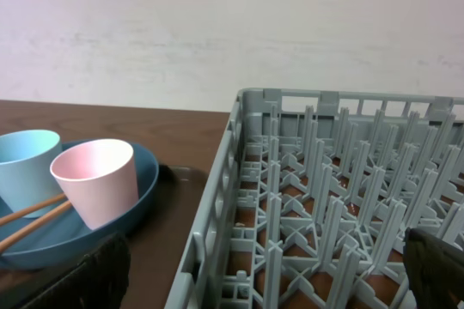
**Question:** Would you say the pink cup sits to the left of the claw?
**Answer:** Yep.

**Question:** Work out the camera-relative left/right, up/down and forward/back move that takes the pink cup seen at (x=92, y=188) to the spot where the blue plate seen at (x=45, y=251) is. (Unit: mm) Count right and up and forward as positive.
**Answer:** [-25, -51, -25]

